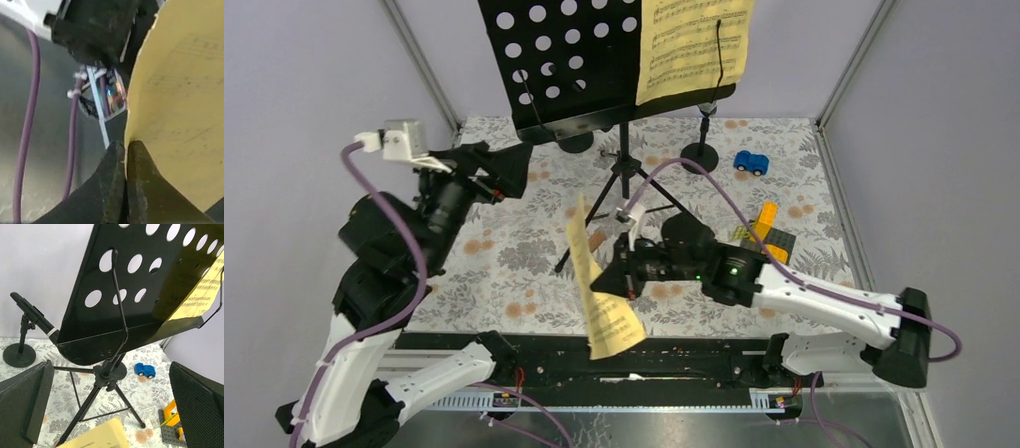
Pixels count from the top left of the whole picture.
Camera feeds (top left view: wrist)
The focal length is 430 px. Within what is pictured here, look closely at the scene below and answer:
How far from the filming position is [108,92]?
523 millimetres

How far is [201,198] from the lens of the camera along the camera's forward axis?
0.201 metres

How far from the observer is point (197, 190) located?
194mm

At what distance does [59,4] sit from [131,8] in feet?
0.208

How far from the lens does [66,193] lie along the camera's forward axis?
0.510m

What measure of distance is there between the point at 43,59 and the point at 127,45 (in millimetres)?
231

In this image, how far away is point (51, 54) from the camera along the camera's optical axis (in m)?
0.602

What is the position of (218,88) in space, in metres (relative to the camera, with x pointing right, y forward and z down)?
(0.038, 0.151, -0.008)

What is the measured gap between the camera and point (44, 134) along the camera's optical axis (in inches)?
22.28

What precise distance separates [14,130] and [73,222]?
1.780 ft

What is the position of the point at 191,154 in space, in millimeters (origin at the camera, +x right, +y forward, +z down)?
(32, 171, 17)

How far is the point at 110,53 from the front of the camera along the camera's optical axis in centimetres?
38.7

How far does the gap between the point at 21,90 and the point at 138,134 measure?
1.630 ft

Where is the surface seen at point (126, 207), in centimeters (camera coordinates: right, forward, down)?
(0.3, 9.6, 2.1)

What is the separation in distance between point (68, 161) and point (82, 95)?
0.278 feet

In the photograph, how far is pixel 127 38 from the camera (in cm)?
39.6

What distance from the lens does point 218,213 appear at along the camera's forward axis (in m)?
0.399
